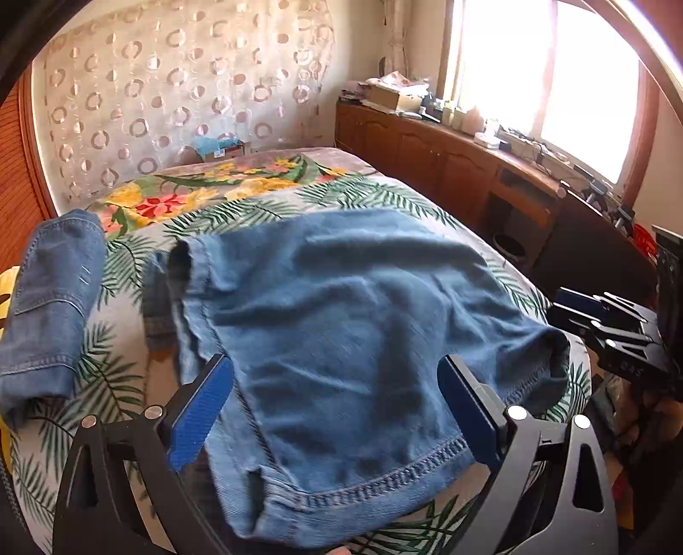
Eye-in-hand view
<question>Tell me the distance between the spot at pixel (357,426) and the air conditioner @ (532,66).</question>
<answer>I can't spot any air conditioner.</answer>
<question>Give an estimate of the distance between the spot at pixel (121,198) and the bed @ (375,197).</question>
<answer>Approx. 112.9 cm.</answer>
